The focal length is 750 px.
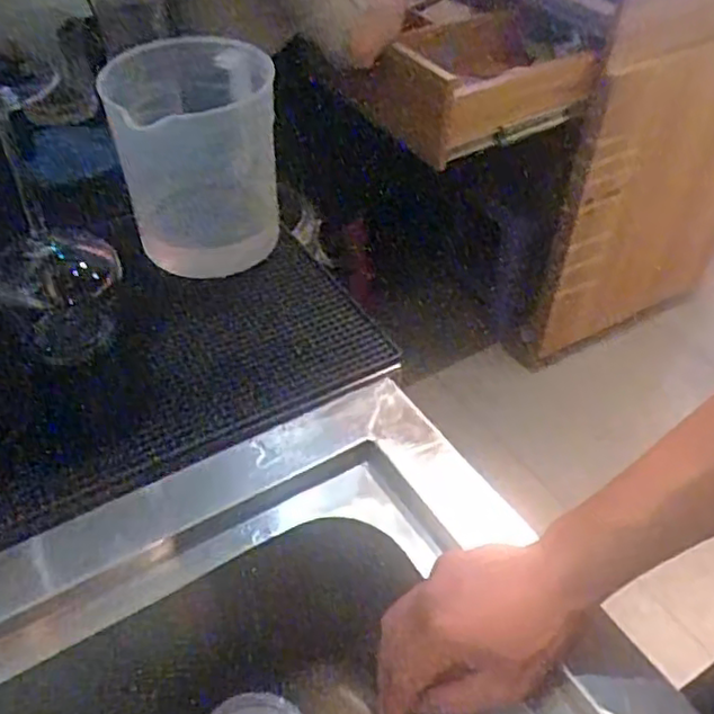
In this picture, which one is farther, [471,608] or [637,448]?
[637,448]

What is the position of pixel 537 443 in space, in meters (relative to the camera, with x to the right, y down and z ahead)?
(0.490, 0.233, 2.026)

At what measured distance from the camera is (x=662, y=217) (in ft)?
5.382

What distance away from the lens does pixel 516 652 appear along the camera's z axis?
417 mm

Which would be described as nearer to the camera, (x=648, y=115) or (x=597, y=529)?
(x=597, y=529)

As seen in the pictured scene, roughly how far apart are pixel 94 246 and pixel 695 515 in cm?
46.3

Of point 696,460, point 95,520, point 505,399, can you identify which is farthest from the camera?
point 505,399

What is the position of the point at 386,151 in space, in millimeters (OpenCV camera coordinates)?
(47, -326, 1188)

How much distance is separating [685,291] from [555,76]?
846 millimetres

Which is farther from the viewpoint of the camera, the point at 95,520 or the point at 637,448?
the point at 637,448

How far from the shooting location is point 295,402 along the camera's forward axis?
1.931 ft

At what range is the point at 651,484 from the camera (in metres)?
0.412

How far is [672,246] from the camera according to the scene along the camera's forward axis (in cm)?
173.5

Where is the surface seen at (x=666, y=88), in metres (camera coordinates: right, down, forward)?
(0.559, -0.486, 1.353)

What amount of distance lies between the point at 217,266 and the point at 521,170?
2.723 ft

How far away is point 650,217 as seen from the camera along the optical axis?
5.277 feet

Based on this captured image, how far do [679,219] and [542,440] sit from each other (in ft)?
2.211

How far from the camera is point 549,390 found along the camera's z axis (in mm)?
1911

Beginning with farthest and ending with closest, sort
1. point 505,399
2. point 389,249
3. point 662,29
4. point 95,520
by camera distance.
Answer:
point 505,399, point 389,249, point 662,29, point 95,520

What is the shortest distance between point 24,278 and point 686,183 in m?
1.452

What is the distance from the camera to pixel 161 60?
67.0 cm

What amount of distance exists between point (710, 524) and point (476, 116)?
3.150 ft

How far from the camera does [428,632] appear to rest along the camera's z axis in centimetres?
42.3
